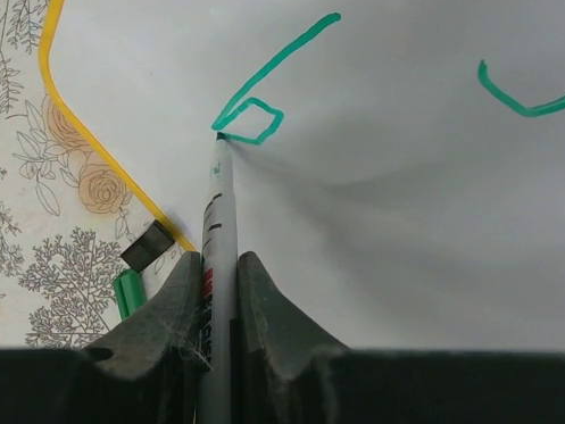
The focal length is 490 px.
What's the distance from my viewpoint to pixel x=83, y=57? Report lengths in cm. It's about 19.4 cm away.
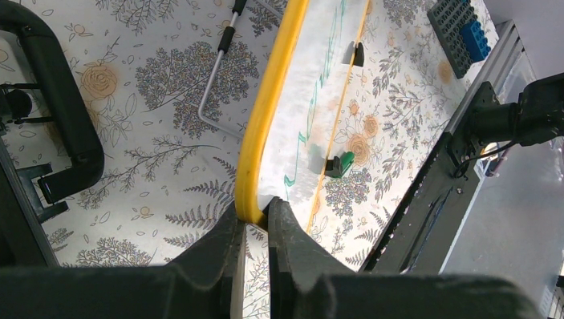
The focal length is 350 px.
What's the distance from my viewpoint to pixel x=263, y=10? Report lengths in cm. It's about 38.2 cm away.
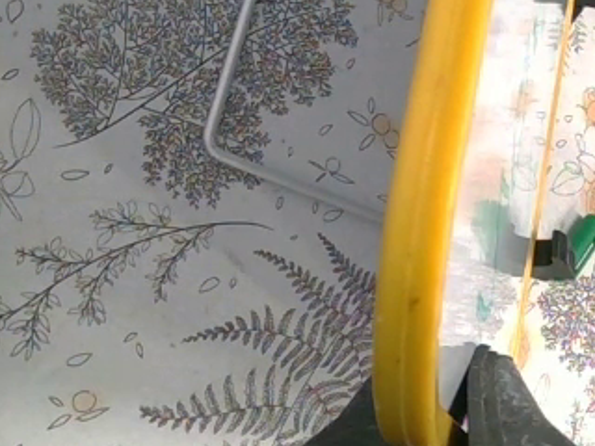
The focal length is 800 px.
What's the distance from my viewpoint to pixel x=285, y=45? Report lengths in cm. It's about 33.5 cm away.
